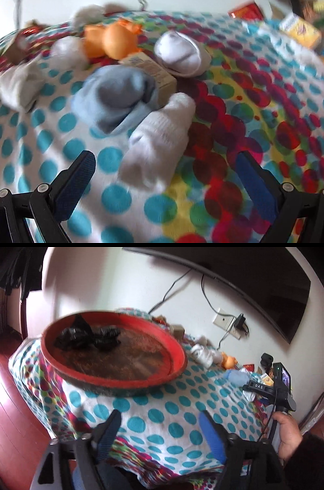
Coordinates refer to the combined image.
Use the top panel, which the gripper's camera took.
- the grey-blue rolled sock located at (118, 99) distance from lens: 11.2 cm
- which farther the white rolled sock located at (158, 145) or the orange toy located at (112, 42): the orange toy
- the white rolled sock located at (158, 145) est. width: 3.7 cm
